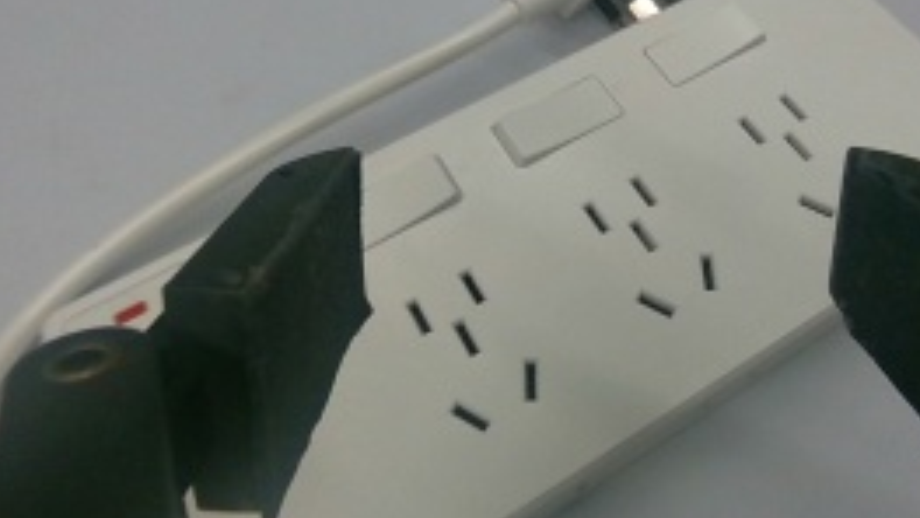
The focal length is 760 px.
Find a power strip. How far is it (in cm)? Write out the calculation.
Location: (599, 229)
Endpoints: (457, 114), (667, 429)
Apparent span = √((667 − 457)² + (429 − 114)²) = 379 px
Real span ≈ 8.4 cm
Depth = focal length × real span / apparent span = 760 × 8.4 / 379 = 16.8 cm
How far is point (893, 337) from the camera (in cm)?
8.8
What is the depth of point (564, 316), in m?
0.156
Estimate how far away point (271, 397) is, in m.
0.072
